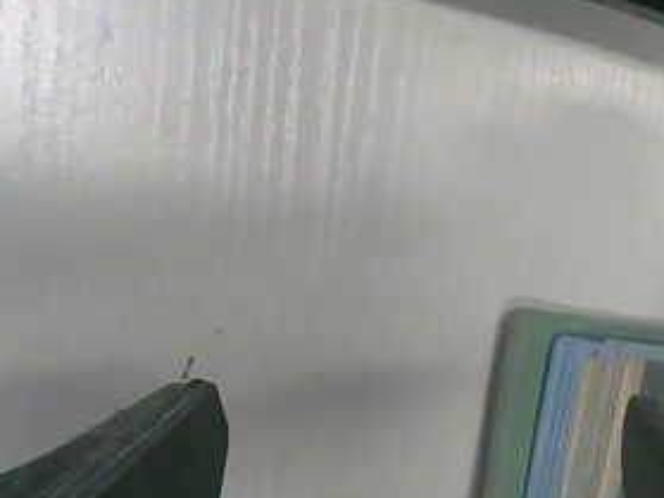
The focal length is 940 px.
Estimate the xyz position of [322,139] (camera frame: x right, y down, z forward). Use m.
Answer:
(-0.001, -0.024, 0.209)

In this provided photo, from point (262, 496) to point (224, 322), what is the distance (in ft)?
0.14

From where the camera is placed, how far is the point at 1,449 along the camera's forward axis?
19.1 centimetres

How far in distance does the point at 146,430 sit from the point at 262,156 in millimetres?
93

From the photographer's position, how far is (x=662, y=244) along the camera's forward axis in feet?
0.82

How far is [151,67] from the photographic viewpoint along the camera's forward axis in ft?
0.64

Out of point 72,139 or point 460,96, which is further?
point 460,96

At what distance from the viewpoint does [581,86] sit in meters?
0.23

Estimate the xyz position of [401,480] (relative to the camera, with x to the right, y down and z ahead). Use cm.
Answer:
(1.7, 5.6, 22.6)

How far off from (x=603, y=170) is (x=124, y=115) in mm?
120

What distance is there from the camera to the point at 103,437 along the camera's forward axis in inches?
4.74

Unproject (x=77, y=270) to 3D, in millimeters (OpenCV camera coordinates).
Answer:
(-50, 4, 193)

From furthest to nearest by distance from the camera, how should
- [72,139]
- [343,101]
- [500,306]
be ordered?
[500,306] → [343,101] → [72,139]

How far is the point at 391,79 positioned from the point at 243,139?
3.7 centimetres

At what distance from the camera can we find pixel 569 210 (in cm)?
23.6

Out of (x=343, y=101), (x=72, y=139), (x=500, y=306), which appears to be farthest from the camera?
(x=500, y=306)

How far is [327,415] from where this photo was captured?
0.710ft

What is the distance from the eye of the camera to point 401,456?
0.738 feet

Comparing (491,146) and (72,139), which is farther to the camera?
(491,146)

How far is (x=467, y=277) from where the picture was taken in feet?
0.74

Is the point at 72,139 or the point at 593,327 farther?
the point at 593,327

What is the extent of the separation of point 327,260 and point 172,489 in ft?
0.31
